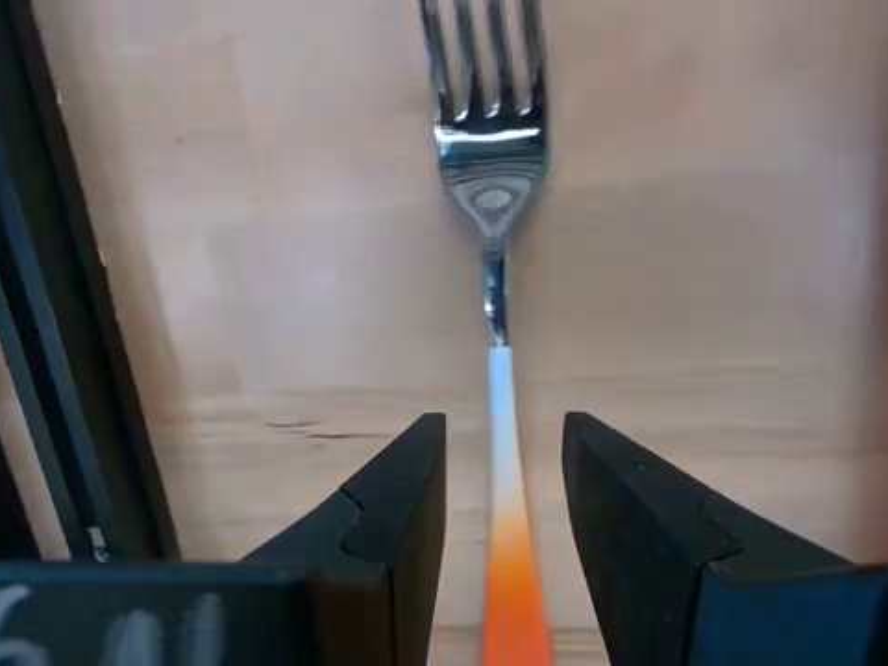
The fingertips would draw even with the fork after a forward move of 5 cm.
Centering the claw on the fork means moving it 0 cm to the left and 5 cm up.
